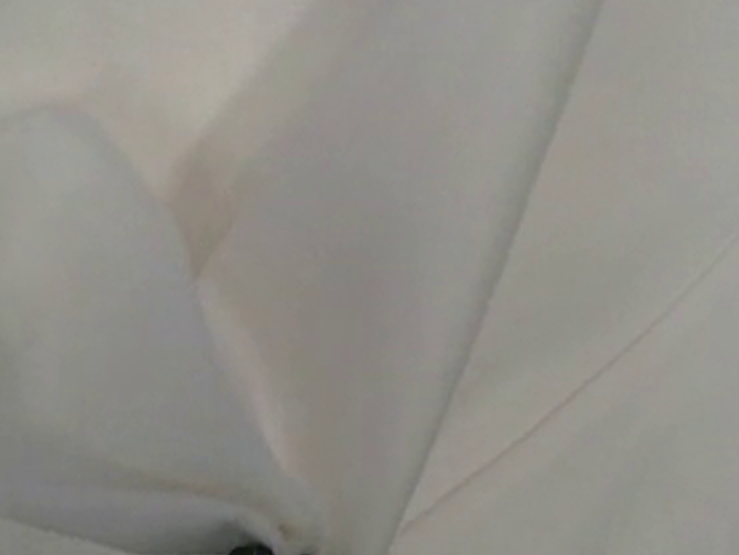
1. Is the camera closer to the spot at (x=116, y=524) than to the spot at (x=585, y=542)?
Yes
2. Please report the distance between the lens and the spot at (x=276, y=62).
182 millimeters
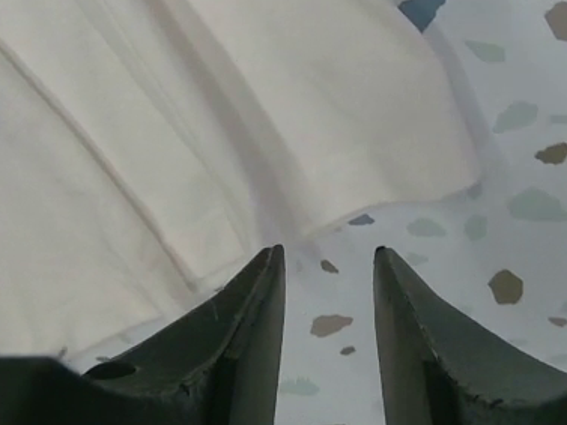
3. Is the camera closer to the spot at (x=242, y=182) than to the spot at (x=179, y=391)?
No
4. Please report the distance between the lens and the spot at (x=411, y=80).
205 millimeters
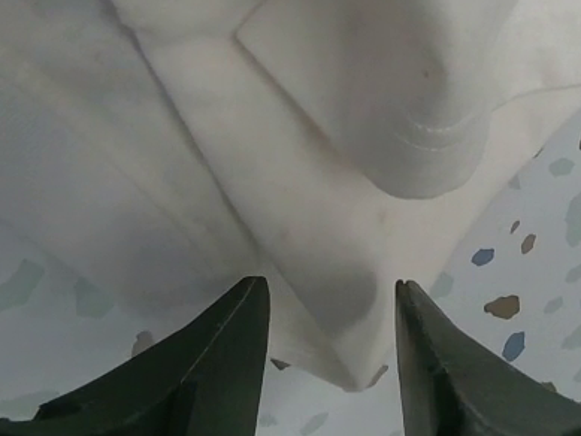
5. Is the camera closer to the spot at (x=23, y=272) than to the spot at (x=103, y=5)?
No
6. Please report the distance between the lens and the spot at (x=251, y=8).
135 millimeters
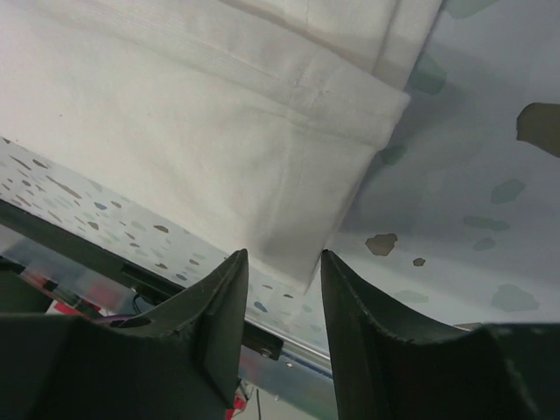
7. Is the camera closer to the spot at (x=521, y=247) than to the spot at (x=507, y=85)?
No
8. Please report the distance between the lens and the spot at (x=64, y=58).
130 millimeters
